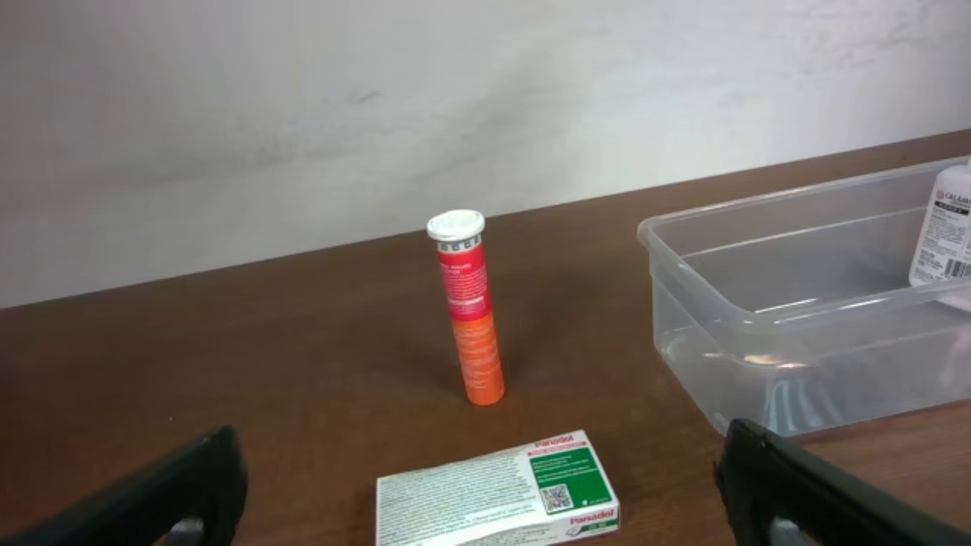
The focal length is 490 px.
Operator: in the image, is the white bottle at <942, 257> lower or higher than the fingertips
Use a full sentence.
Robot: The white bottle at <942, 257> is higher in the image.
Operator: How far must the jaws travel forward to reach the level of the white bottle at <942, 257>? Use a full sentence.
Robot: Counting only the direction the gripper points, the white bottle at <942, 257> is ahead of the jaw tips by 10.1 inches.
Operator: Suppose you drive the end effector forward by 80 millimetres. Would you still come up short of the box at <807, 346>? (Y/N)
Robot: Y
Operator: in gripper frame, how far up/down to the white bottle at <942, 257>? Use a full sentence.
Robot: The up/down move of the end effector in its own frame that lines it up with the white bottle at <942, 257> is 2.9 inches down.
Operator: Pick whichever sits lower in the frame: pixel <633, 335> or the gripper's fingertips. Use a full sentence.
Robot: The gripper's fingertips are lower in the frame.
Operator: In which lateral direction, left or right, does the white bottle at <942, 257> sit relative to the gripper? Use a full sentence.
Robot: To bring the tool in line with the white bottle at <942, 257>, nudge it right.
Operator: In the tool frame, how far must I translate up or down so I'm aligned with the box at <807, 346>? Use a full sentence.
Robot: For the arm to point straight at the box at <807, 346>, its up/down shift in gripper coordinates is 2.6 inches down.
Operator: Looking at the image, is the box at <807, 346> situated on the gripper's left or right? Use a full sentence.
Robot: Relative to the gripper, the box at <807, 346> is on the right.
